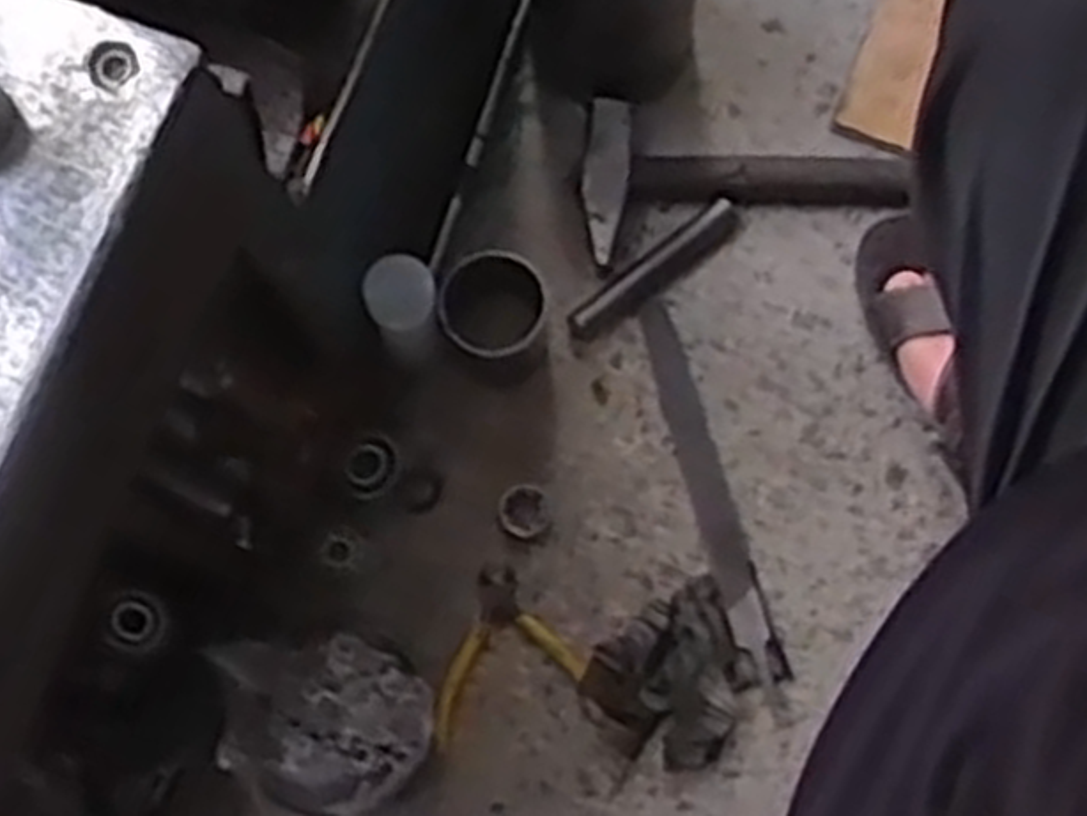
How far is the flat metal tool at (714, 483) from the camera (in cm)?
94.3
